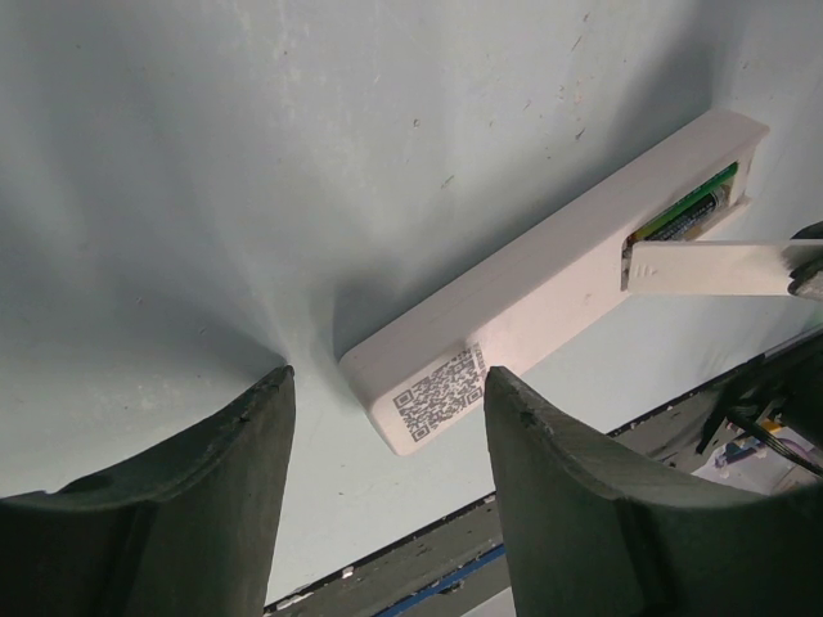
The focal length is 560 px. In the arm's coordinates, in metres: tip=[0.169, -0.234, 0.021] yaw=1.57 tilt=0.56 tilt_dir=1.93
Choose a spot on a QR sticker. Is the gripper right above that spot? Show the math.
QR sticker: at (445, 392)
Spot straight below the gripper: (389, 380)
Offset right in the picture ≈ 0.015 m
Offset up in the picture ≈ -0.008 m
Picture right, in the arm's axes = (cos(yaw), sin(yaw)) = (cos(1.57), sin(1.57)) = (0.001, 1.000)
Picture up, in the arm's axes = (-sin(yaw), cos(yaw)) = (-1.000, 0.001)
Move = offset right × picture right + offset up × picture up = 0.015 × (0.001, 1.000) + (-0.008) × (-1.000, 0.001) = (0.008, 0.015) m
Target = tip + move = (0.169, -0.234) + (0.008, 0.015) = (0.177, -0.219) m
Length of the move = √(0.008² + 0.015²) = 0.017 m
Lined up (within 0.02 m)? 0.017 < 0.02, so yes
